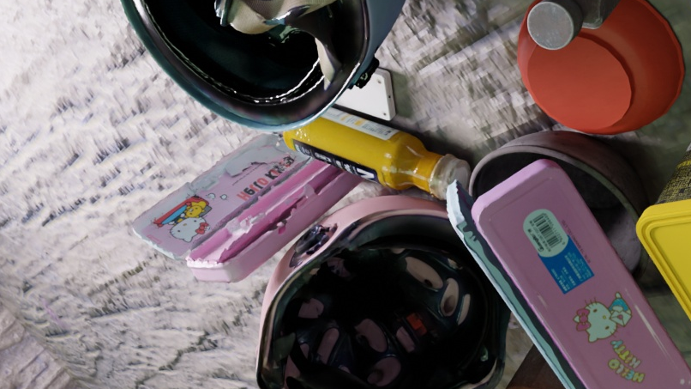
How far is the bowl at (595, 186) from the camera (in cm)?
61.3
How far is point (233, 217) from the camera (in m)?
0.747
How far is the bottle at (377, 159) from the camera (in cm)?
73.7
